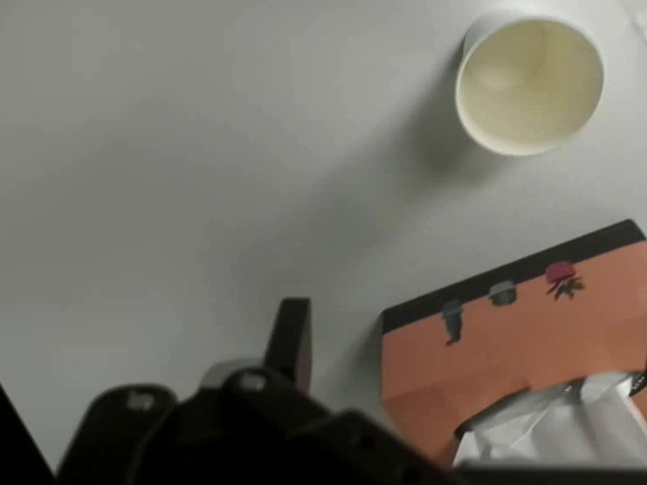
Q: Which object lies further away from the lens, point [6, 387] or point [494, 46]?
A: point [6, 387]
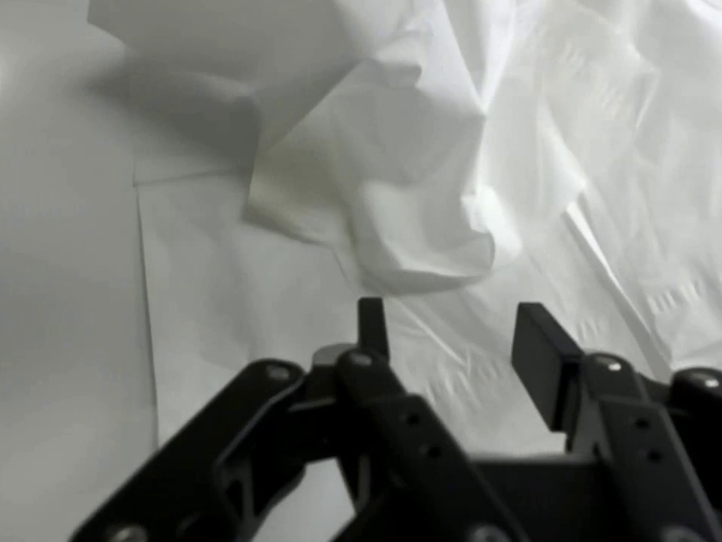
Q: Which object lies further away from the lens, point [443, 360] or point [326, 391]?
A: point [443, 360]
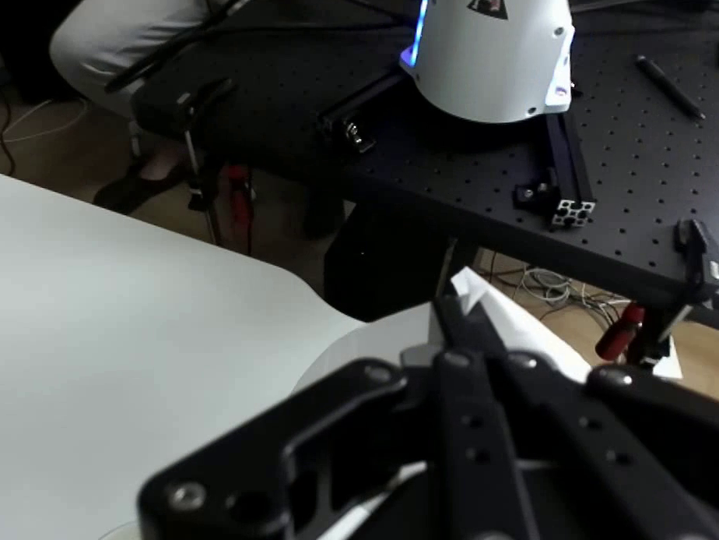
Q: Which object lies further away from the lens, point [149, 211] or point [545, 265]?
A: point [149, 211]
